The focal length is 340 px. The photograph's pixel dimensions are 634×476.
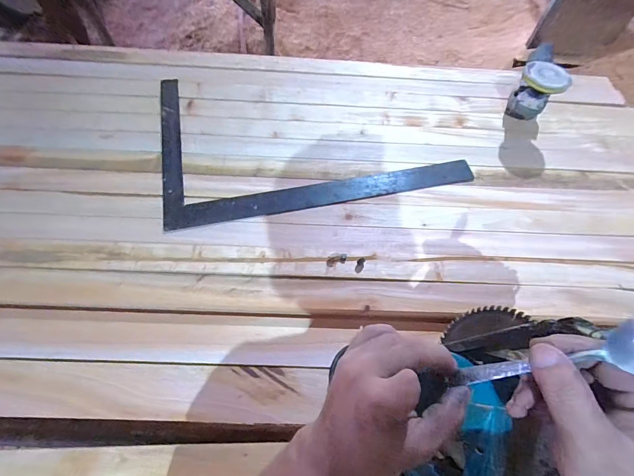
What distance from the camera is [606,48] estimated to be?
175.7 cm

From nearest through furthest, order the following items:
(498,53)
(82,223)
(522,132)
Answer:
(82,223)
(522,132)
(498,53)

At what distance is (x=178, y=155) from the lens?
680 millimetres

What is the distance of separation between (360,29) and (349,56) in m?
0.267

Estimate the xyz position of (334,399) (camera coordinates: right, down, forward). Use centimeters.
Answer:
(1.5, 13.5, 28.0)

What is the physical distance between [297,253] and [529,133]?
0.581m

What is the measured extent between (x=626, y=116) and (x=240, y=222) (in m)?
0.908

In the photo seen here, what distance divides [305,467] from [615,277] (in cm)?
61.6

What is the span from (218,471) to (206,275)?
11.31 inches

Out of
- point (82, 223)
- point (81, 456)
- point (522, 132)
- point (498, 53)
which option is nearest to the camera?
point (81, 456)

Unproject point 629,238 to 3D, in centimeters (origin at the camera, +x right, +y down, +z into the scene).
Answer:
(58.7, 0.0, 62.9)

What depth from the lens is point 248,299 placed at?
553mm

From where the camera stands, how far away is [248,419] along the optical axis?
19.59 inches

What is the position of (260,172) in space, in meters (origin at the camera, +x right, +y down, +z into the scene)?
(-0.112, -0.129, 0.665)

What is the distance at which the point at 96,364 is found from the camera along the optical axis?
0.539 meters

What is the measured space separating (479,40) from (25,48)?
231.3cm

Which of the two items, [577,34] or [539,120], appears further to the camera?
[577,34]

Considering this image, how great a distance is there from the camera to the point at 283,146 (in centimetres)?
70.2

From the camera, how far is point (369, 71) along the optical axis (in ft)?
2.642

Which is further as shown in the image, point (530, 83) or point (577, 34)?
point (577, 34)

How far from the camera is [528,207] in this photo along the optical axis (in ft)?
2.115

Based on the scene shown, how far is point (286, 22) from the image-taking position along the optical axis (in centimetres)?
203.6

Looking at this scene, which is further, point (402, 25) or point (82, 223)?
point (402, 25)
